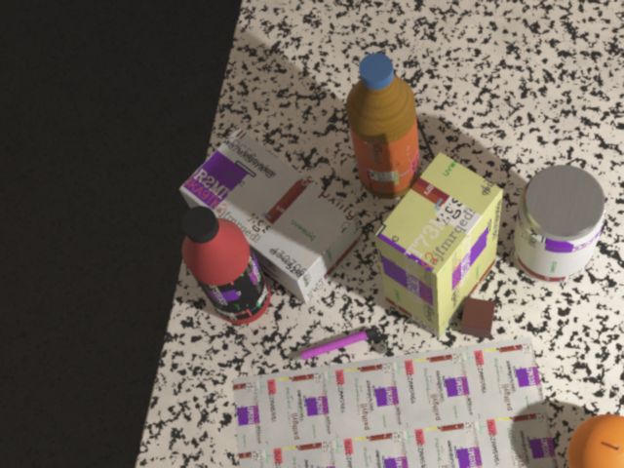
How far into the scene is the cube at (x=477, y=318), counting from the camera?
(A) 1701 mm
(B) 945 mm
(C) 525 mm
(B)
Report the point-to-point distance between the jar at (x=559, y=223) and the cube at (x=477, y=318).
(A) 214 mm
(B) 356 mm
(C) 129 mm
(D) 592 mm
(C)
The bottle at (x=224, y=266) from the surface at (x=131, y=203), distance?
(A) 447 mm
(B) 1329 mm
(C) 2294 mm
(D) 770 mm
(B)
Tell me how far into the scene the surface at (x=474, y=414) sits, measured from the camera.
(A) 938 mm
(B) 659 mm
(A)
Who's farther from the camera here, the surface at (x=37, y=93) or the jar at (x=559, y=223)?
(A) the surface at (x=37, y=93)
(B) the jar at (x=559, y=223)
(A)
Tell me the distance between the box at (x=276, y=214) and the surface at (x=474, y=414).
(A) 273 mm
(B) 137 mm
(A)
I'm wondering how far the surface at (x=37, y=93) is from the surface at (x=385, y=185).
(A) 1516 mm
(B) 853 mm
(A)
